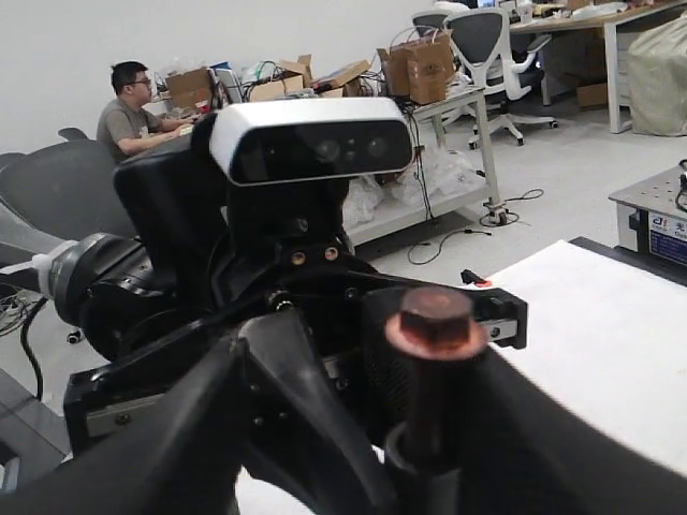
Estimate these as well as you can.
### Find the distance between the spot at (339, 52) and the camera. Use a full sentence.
The estimated depth of the spot at (339, 52) from the camera is 153.7 inches.

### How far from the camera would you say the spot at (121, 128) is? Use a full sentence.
The z-distance from the camera to the spot at (121, 128) is 112.0 inches.

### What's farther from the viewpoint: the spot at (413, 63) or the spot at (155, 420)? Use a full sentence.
Depth comparison of the spot at (413, 63) and the spot at (155, 420): the farther is the spot at (413, 63).

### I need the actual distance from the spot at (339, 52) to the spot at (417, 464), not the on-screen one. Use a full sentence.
The distance of the spot at (339, 52) from the spot at (417, 464) is about 159.6 inches.

